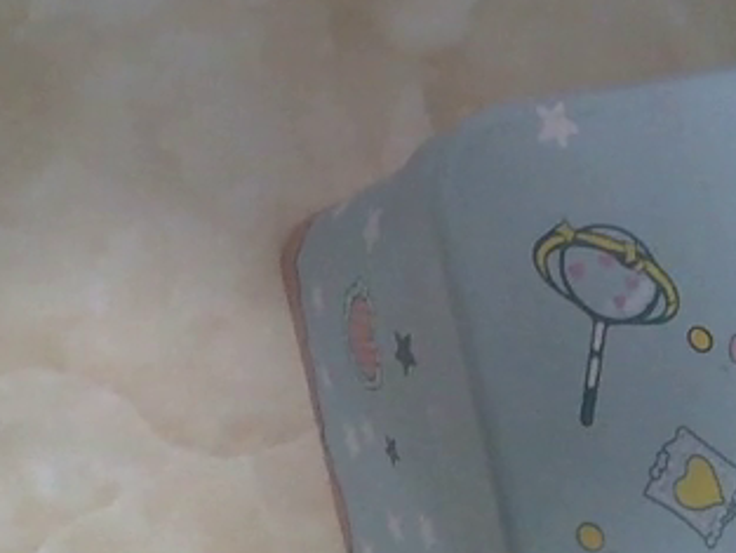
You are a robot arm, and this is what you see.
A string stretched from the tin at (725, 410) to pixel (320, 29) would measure 11 centimetres.
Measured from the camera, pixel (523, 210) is 12 centimetres away.
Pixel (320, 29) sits 19 centimetres from the camera.
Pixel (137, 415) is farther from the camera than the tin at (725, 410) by 5 centimetres.
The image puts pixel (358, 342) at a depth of 15 centimetres.
